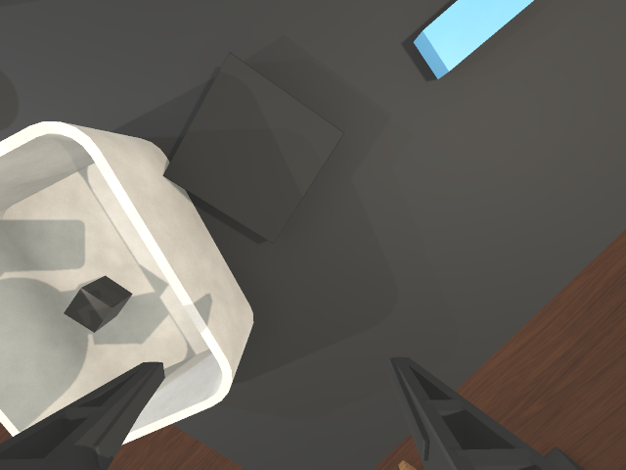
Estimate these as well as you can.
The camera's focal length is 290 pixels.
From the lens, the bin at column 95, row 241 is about 10.4 inches away.
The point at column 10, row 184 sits 8.4 inches from the camera.
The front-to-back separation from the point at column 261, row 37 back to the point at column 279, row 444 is 3.4 inches.
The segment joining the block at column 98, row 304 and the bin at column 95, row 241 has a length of 2.3 inches.
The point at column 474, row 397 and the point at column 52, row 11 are 65.5 inches apart.
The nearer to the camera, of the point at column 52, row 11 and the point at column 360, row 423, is the point at column 52, row 11.
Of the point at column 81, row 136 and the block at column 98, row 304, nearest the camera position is the point at column 81, row 136.
